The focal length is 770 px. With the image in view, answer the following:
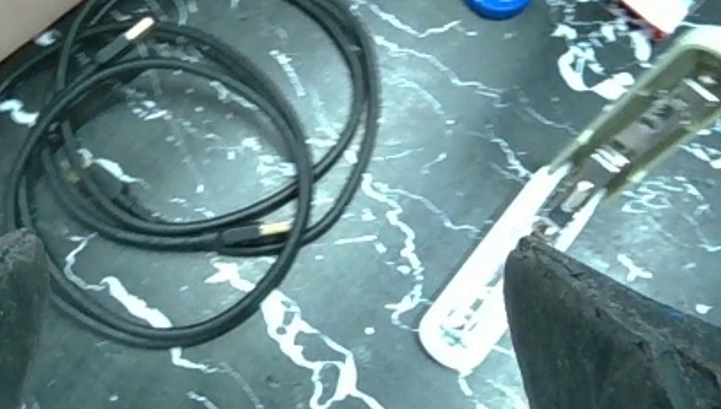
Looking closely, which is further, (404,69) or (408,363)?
(404,69)

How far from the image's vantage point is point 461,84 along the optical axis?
37.6 cm

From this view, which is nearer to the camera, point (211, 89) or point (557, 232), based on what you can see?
point (557, 232)

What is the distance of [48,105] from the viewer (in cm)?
33.3

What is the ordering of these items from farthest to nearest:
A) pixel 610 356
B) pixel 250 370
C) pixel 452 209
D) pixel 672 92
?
pixel 452 209 → pixel 250 370 → pixel 672 92 → pixel 610 356

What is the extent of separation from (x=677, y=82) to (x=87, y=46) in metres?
0.260

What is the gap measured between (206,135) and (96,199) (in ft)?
0.194

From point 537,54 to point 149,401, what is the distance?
245 mm

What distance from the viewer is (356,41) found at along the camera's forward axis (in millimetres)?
375

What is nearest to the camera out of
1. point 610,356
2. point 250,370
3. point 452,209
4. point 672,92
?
point 610,356

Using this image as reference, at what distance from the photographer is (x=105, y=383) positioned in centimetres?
33.2

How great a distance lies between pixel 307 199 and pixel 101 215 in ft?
0.314

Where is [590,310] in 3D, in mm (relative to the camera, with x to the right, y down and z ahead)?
(32, 15, 113)

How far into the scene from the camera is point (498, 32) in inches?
15.11

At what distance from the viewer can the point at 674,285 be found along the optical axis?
1.201 ft

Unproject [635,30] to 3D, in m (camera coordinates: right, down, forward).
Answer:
(0.136, -0.087, 0.391)

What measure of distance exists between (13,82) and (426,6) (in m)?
0.206

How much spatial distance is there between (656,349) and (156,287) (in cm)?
28.0

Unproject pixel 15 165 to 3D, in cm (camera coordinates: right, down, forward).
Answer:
(-15.3, -1.7, 32.6)

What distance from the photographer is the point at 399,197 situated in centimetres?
36.2

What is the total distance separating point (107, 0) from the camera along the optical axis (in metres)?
0.362

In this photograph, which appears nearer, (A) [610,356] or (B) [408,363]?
(A) [610,356]

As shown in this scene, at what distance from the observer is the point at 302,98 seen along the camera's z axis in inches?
14.46
